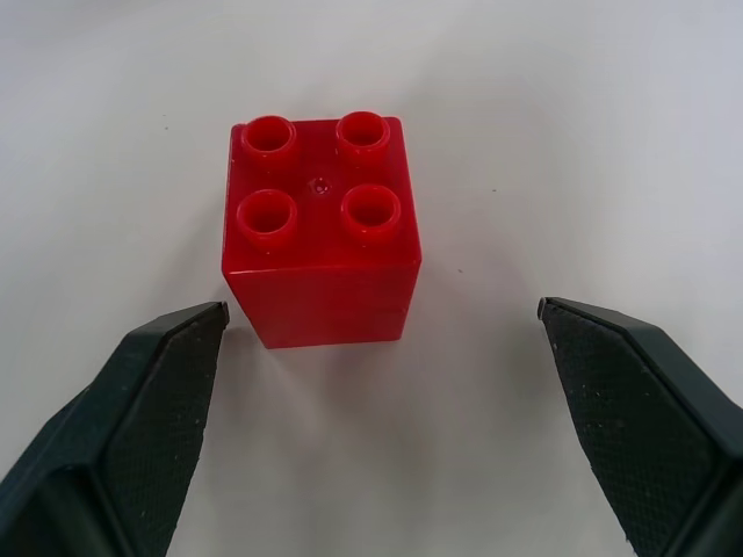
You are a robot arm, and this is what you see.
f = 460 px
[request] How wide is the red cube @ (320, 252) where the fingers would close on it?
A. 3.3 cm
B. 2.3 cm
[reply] A
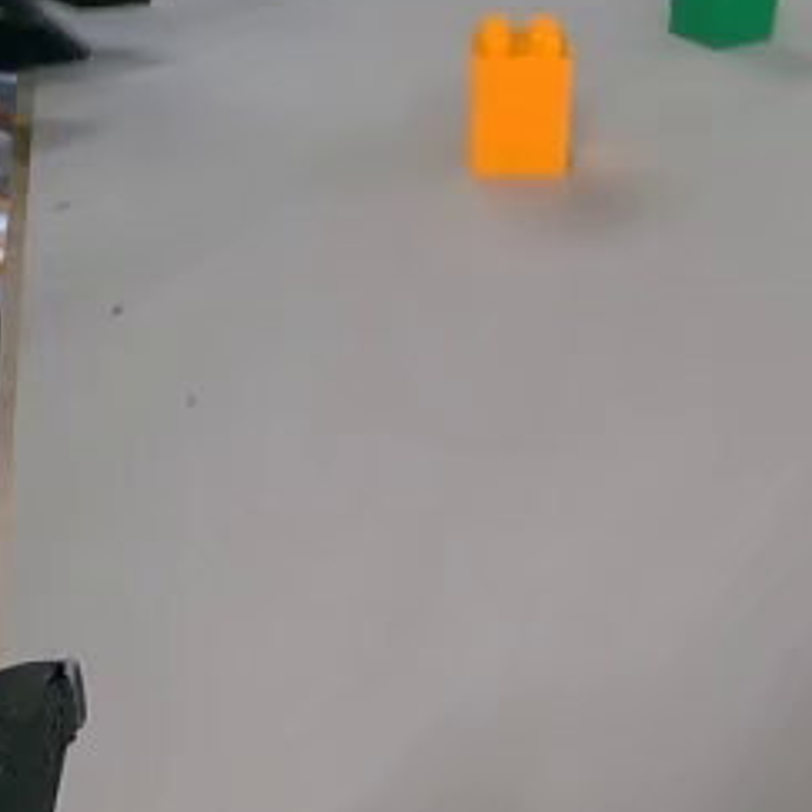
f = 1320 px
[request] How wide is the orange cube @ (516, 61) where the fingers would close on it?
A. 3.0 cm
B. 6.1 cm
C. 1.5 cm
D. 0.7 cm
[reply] A
